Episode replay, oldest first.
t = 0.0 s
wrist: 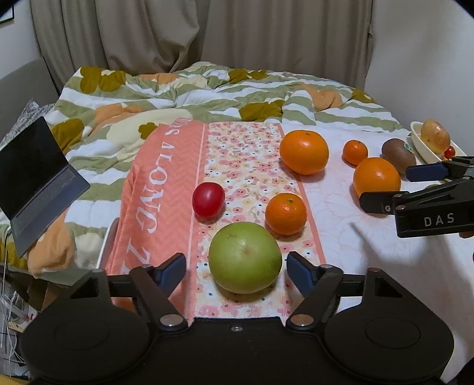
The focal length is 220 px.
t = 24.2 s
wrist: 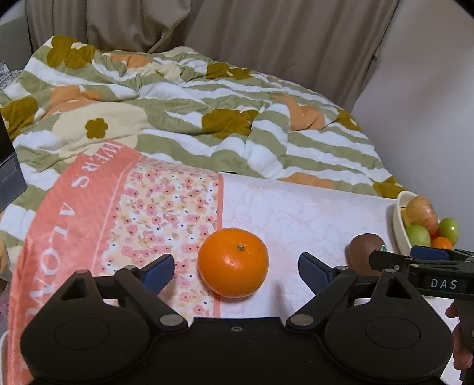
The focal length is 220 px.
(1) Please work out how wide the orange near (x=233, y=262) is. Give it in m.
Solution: The orange near (x=233, y=262) is roughly 0.057 m across.
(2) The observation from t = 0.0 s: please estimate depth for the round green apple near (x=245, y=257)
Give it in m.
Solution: The picture puts the round green apple near (x=245, y=257) at a depth of 0.134 m.
